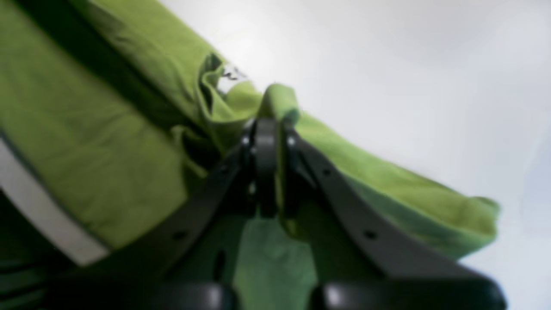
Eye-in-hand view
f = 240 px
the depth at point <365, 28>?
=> 0.250m.
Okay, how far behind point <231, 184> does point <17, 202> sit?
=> 0.081m.
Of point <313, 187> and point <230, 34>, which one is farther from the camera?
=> Point <230, 34>.
